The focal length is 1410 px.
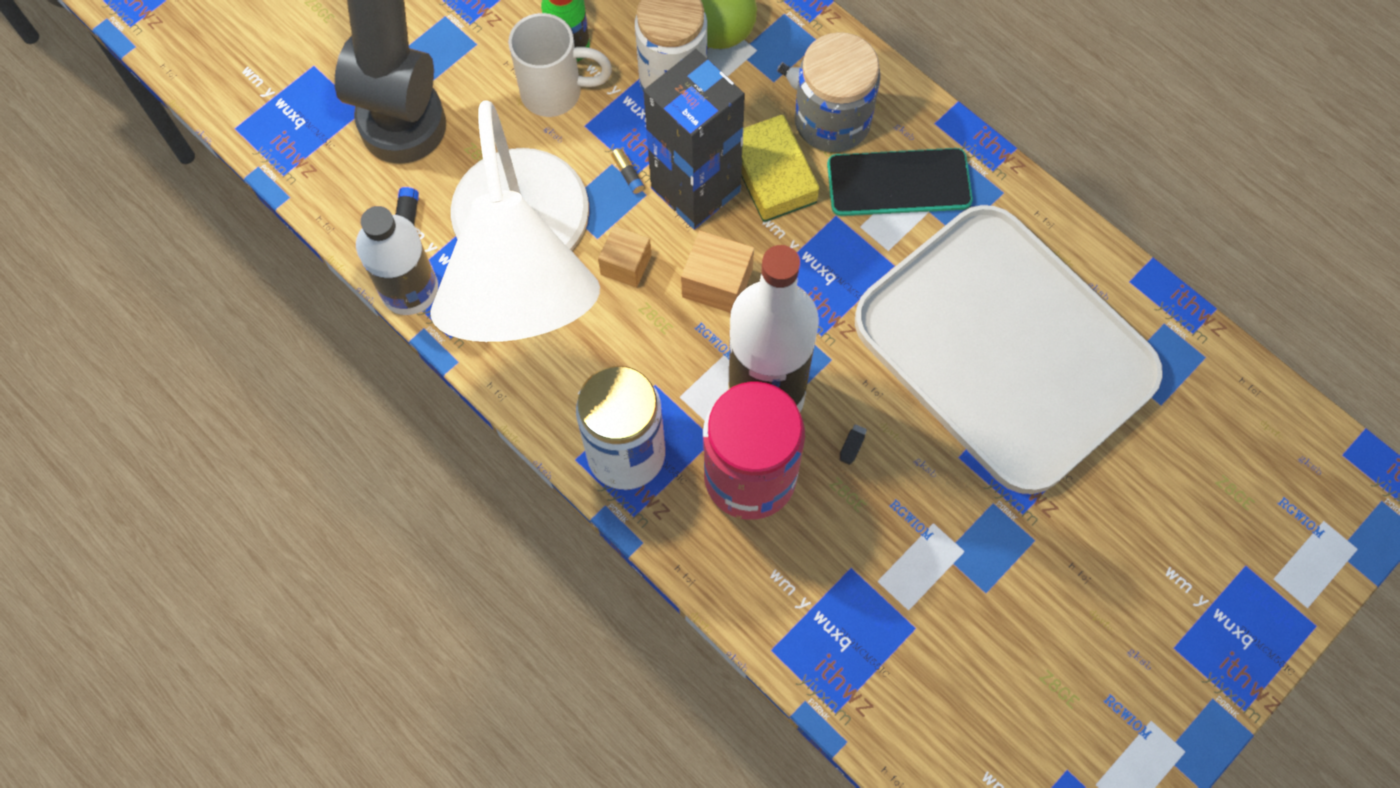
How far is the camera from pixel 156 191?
2330mm

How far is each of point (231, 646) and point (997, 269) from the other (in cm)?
127.3

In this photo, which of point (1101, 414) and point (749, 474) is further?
point (1101, 414)

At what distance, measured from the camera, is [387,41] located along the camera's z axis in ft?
4.423

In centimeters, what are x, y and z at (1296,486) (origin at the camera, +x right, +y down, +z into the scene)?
(57.5, 8.9, 136.0)

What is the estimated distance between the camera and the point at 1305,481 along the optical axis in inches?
53.60

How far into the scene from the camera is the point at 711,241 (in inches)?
55.03

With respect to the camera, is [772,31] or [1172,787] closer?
[1172,787]

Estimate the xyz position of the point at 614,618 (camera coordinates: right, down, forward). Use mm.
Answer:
(-126, 331, 2079)

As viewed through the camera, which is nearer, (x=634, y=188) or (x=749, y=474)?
(x=749, y=474)

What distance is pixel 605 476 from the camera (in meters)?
1.330

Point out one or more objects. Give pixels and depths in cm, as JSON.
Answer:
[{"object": "tray", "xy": [1007, 348], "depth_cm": 140.8}]

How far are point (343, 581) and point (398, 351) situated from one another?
373 millimetres

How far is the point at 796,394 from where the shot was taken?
1.312 meters

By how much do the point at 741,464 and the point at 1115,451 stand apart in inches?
15.82

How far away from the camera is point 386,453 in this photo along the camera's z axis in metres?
2.170

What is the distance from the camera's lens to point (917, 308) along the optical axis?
1423 mm

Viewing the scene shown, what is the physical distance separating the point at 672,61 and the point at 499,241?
38.7cm
